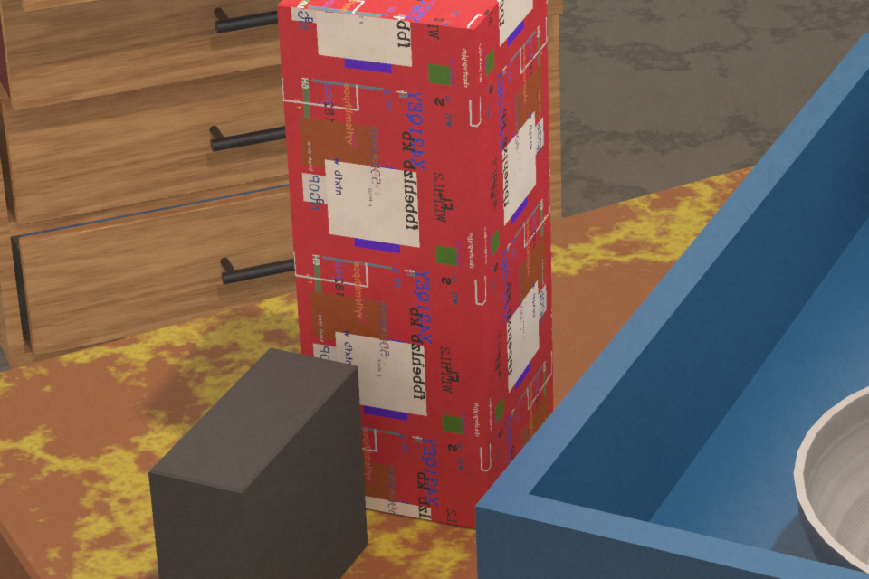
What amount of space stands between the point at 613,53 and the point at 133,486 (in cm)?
202.7

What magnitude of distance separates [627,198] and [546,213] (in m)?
1.712

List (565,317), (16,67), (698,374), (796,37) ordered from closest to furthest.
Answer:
(698,374) → (565,317) → (16,67) → (796,37)

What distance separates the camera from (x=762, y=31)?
117.98 inches

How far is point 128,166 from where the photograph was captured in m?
2.349

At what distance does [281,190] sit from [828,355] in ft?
4.638

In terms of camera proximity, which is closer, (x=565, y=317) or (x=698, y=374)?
(x=698, y=374)

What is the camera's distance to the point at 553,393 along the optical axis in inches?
40.42

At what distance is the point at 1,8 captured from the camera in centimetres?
219.4

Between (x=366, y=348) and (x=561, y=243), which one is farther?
(x=561, y=243)

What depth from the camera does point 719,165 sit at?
8.908 ft

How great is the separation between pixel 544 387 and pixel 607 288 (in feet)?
0.399

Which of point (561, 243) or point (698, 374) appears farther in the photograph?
point (561, 243)

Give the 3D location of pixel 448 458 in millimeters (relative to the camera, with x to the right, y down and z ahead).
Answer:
(5, 58, 938)

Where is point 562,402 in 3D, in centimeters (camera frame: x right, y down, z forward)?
(4.1, 3.6, 87.8)

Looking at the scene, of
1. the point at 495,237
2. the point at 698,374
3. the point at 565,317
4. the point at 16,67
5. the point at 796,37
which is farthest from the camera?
the point at 796,37

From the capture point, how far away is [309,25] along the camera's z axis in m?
0.876

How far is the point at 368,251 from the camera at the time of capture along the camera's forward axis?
909 millimetres

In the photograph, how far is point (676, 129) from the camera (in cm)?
278.8

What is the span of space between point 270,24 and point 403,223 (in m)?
1.400

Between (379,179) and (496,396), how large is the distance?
9.1 cm

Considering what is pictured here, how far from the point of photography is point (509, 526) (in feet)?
2.706

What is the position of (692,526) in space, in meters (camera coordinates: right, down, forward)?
(0.089, 0.082, 0.941)
